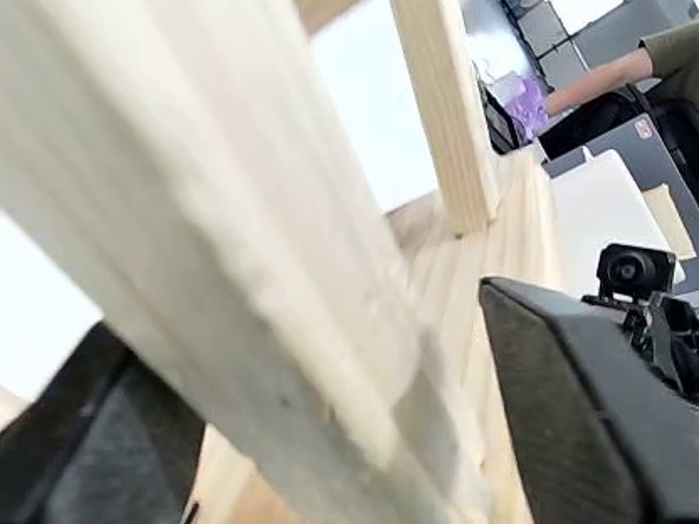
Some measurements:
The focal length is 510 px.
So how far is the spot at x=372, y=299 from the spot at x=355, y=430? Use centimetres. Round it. 2cm.
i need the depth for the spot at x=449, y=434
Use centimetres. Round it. 10cm.
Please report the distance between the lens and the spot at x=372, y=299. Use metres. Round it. 0.08m.
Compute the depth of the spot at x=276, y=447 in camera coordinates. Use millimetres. 70mm.
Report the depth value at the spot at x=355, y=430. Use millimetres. 69mm.
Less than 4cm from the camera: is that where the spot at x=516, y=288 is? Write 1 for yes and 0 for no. 0
